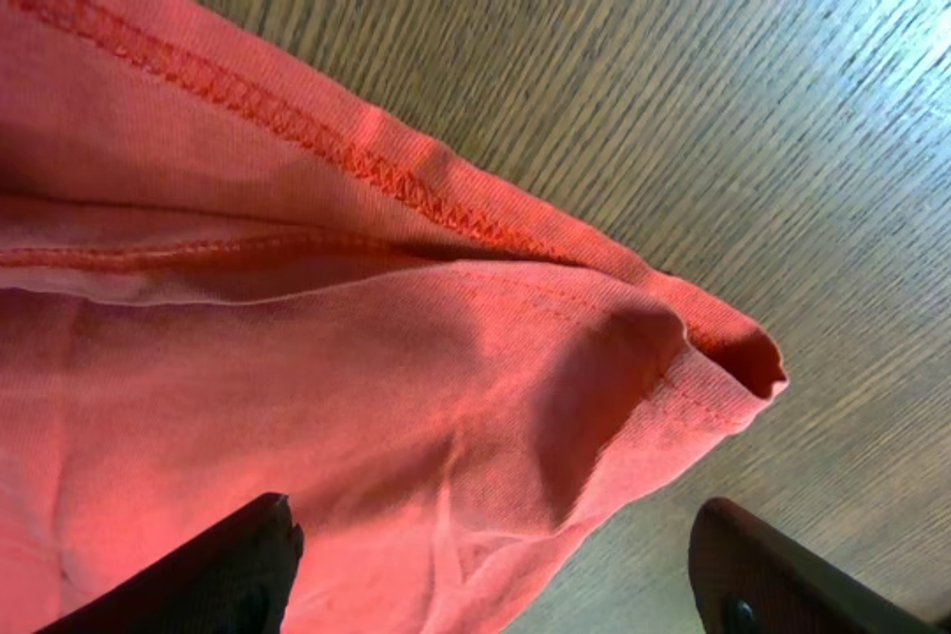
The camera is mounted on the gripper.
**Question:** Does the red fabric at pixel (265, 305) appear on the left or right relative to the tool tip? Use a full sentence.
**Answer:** Aligning the TCP with the red fabric at pixel (265, 305) requires a shift to the left.

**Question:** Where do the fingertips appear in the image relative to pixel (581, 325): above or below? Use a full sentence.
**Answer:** In the image, the fingertips are below pixel (581, 325).

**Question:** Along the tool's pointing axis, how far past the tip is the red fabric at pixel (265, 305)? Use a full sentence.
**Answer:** The remaining forward travel before the fingers are even with the red fabric at pixel (265, 305) is 1.8 inches.

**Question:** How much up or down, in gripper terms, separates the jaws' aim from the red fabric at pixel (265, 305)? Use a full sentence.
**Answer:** In the gripper's frame, the red fabric at pixel (265, 305) sits relative to its pointing line, up or down, at 0.8 inches up.

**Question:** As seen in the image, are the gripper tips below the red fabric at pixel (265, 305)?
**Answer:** Yes.

